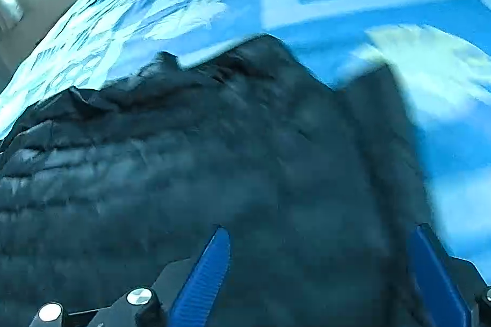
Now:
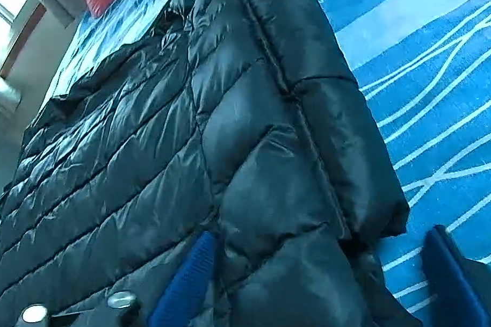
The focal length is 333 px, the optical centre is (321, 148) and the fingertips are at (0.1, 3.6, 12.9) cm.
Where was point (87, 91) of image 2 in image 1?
[116, 106]
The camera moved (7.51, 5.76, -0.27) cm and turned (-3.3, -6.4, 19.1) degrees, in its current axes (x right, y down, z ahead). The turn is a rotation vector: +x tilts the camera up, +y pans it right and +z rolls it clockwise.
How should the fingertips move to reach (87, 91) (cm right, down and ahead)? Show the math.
Same point in image 1: (116, 106)
Lens distortion: too large to triangulate
Depth ≈ 25.3 cm
Right of the camera ≈ -22.1 cm
Down from the camera ≈ -5.3 cm
From the fingertips = (right, down, depth) − fingertips = (-22.1, -5.3, 25.3) − (0.1, 3.6, 12.9) = (-22.2, -8.9, 12.4) cm
Would the fingertips close on that exact spot? no
